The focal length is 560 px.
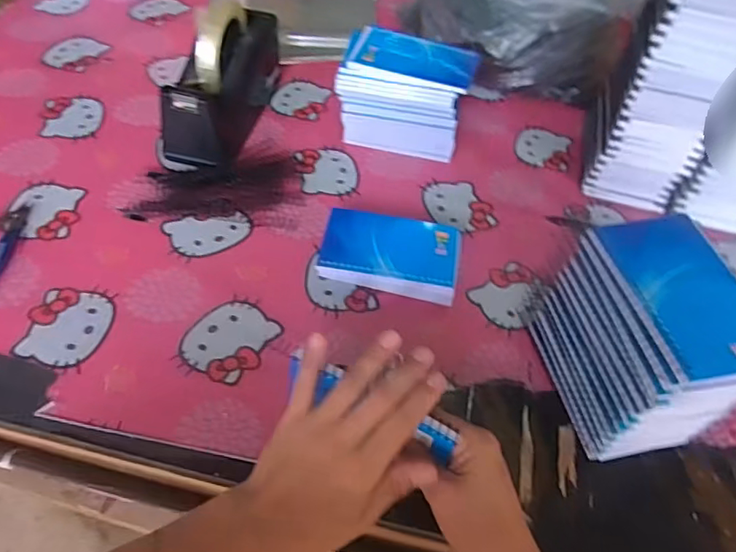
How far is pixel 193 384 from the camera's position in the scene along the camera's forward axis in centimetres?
48.0

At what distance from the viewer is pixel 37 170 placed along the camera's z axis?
2.071 ft

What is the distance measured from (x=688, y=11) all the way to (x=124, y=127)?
2.022ft

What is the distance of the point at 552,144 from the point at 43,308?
0.613m

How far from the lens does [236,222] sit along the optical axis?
1.972 feet

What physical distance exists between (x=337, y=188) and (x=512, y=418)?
32.0 centimetres

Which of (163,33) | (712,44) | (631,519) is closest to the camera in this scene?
(631,519)

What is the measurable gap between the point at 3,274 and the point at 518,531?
0.504 m

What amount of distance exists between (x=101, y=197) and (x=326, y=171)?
25.0cm

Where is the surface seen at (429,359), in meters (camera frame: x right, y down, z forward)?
(0.044, 0.059, 0.396)

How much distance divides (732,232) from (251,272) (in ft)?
1.801

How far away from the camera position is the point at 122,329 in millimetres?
511

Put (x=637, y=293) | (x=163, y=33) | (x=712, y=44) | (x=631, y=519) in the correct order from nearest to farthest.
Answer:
(x=637, y=293)
(x=631, y=519)
(x=712, y=44)
(x=163, y=33)

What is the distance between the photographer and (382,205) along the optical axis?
637 mm

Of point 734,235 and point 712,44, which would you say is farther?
point 734,235

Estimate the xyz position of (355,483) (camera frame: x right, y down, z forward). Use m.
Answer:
(-0.008, 0.134, 0.362)

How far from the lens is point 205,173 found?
0.637 m

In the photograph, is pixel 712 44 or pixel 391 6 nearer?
pixel 712 44

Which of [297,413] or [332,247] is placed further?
[332,247]

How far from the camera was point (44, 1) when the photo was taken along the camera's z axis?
2.814ft

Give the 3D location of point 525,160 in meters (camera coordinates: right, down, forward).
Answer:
(0.199, -0.145, 0.707)

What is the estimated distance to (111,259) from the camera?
0.556 metres

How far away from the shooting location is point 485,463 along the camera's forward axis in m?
0.378
